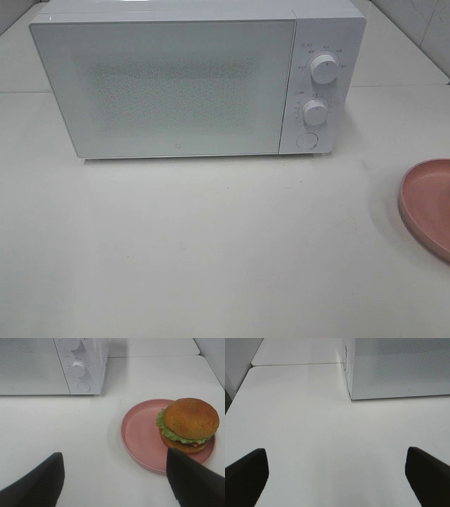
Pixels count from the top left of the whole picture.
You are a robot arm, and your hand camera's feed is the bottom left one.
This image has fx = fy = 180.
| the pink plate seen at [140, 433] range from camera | 16.9 in |
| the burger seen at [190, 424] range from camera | 12.9 in |
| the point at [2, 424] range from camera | 18.6 in |
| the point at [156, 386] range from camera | 21.8 in |
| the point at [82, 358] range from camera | 17.0 in |
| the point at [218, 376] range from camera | 21.9 in |
